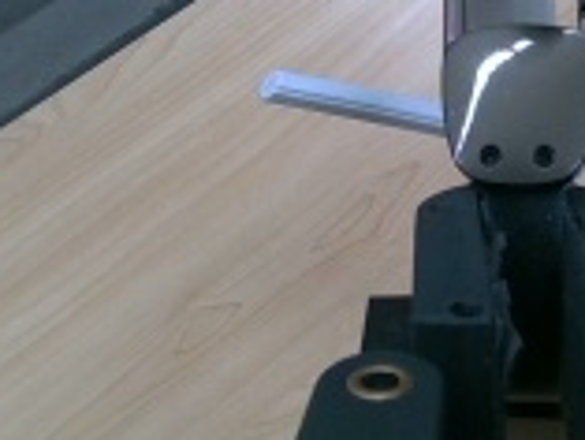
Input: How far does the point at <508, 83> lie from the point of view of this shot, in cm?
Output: Roughly 9.7 centimeters.
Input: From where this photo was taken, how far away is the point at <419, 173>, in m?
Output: I'd estimate 0.355 meters.
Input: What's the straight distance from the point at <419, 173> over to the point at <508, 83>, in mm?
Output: My estimate is 260 millimeters.
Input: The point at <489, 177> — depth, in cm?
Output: I'd estimate 10.4 centimeters.
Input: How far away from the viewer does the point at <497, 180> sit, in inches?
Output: Somewhere near 4.1 inches.
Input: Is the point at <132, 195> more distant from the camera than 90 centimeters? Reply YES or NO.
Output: NO.
